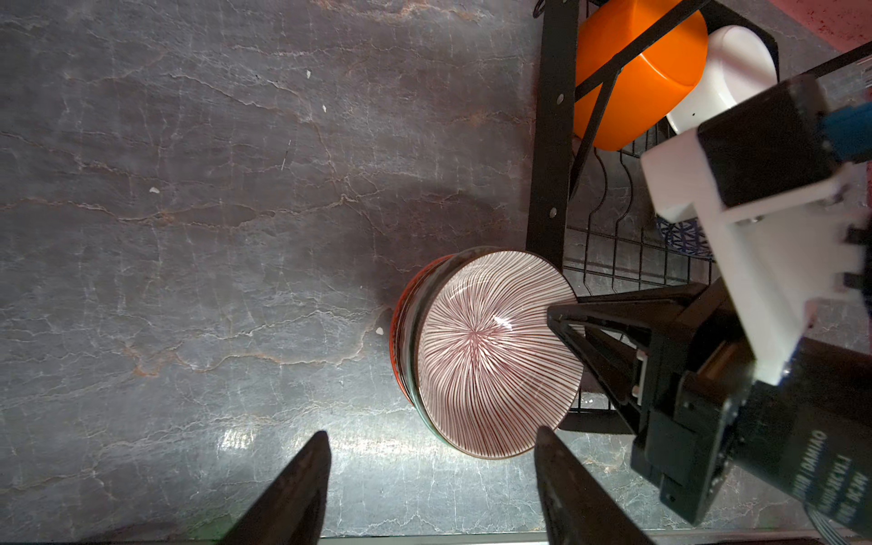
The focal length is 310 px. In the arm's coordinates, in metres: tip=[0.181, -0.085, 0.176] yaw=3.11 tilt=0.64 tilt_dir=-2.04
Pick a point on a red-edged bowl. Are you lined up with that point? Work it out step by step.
Red-edged bowl: at (394, 329)
Going straight down, the gripper lands at: (370, 357)
Offset right in the picture ≈ 0.008 m
Offset up in the picture ≈ 0.024 m
Picture right, in the arm's axes = (cos(yaw), sin(yaw)) = (cos(3.11), sin(3.11)) = (-1.000, 0.032)
Picture up, in the arm's axes = (-sin(yaw), cos(yaw)) = (-0.032, -1.000)
Move = offset right · picture right + offset up · picture up = 0.008 · (-1.000, 0.032) + 0.024 · (-0.032, -1.000) = (-0.009, -0.024) m
New position = tip + move = (0.181, -0.085) + (-0.009, -0.024) = (0.172, -0.109) m
Length of the move = √((-0.009)² + (-0.024)²) = 0.026 m
Lined up (within 0.02 m)? 0.026 ≥ 0.02, so no
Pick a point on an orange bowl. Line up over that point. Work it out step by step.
Orange bowl: at (637, 81)
Going straight down, the gripper lands at: (370, 357)
Offset right in the picture ≈ 0.189 m
Offset up in the picture ≈ 0.202 m
Picture right, in the arm's axes = (cos(yaw), sin(yaw)) = (cos(3.11), sin(3.11)) = (-1.000, 0.032)
Picture up, in the arm's axes = (-sin(yaw), cos(yaw)) = (-0.032, -1.000)
Move = offset right · picture right + offset up · picture up = 0.189 · (-1.000, 0.032) + 0.202 · (-0.032, -1.000) = (-0.195, -0.196) m
New position = tip + move = (0.181, -0.085) + (-0.195, -0.196) = (-0.014, -0.281) m
Length of the move = √((-0.195)² + (-0.196)²) = 0.276 m
Lined up already (within 0.02 m)? 0.276 ≥ 0.02, so no
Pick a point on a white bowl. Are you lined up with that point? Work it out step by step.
White bowl: at (737, 71)
Going straight down, the gripper lands at: (370, 357)
Offset right in the picture ≈ 0.349 m
Offset up in the picture ≈ 0.258 m
Picture right, in the arm's axes = (cos(yaw), sin(yaw)) = (cos(3.11), sin(3.11)) = (-1.000, 0.032)
Picture up, in the arm's axes = (-sin(yaw), cos(yaw)) = (-0.032, -1.000)
Move = offset right · picture right + offset up · picture up = 0.349 · (-1.000, 0.032) + 0.258 · (-0.032, -1.000) = (-0.357, -0.247) m
New position = tip + move = (0.181, -0.085) + (-0.357, -0.247) = (-0.176, -0.332) m
Length of the move = √((-0.357)² + (-0.247)²) = 0.434 m
Lined up (within 0.02 m)? 0.434 ≥ 0.02, so no
